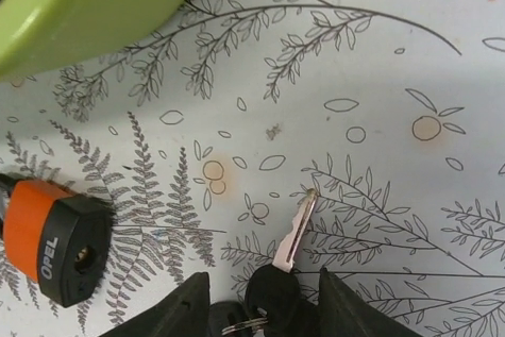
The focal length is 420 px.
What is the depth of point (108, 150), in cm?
17.8
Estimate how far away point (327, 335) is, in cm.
12.7
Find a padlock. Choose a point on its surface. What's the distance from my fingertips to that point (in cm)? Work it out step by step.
Where the fingertips would meet: at (263, 281), depth ~ 14.9 cm
Padlock: at (52, 231), depth ~ 16.8 cm
Forward = object depth - fingertip depth = 16.8 - 14.9 = 1.9 cm
Right of the fingertips ~ -8.5 cm
Down from the fingertips ~ -1.8 cm
Straight-line distance = sqrt(forward**2 + right**2 + down**2) = sqrt(1.9**2 + (-8.5)**2 + (-1.8)**2) = 8.9 cm
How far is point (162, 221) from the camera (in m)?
0.18
